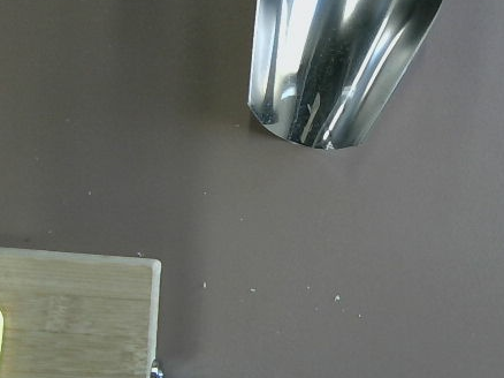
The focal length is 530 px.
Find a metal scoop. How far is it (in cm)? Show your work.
Location: (348, 19)
Opposite edges: (255, 5), (429, 27)
Size in the image = √((429 - 255)² + (27 - 5)²) = 175 px
Real size ≈ 9.5 cm
Distance from the camera = focal length × real size / size in the image = 530 × 9.5 / 175 = 28.8 cm
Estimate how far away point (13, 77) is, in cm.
30.7
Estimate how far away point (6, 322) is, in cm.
29.8
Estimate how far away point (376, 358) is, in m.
0.329
